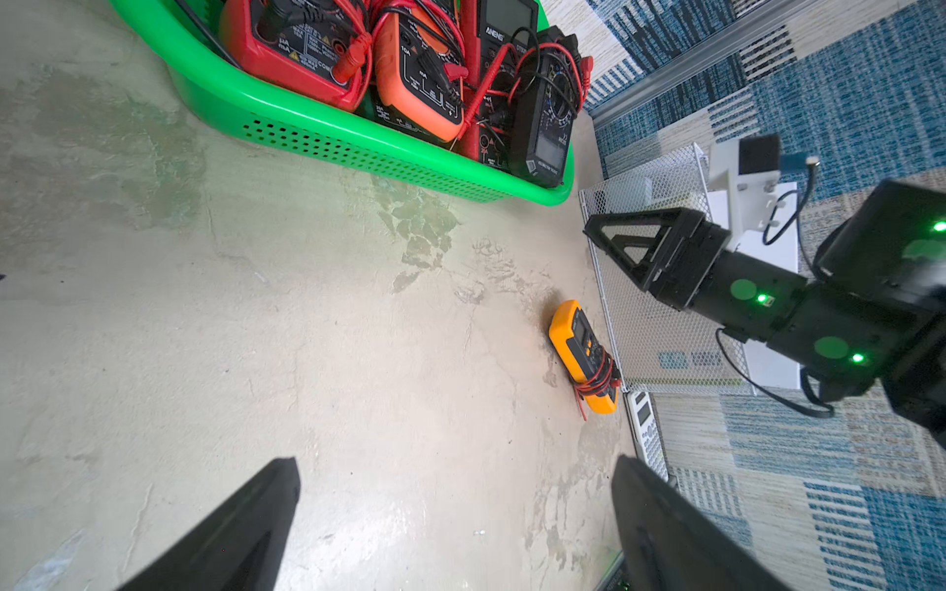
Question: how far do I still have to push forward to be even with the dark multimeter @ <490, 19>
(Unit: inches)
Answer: 12

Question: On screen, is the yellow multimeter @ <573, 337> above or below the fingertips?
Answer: above

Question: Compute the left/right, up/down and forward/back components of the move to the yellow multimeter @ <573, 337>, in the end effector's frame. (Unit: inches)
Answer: right by 6 / down by 6 / forward by 11

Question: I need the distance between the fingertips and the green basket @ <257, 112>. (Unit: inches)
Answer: 7

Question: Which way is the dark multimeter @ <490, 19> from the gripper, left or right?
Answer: right

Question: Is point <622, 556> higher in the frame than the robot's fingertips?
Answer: no

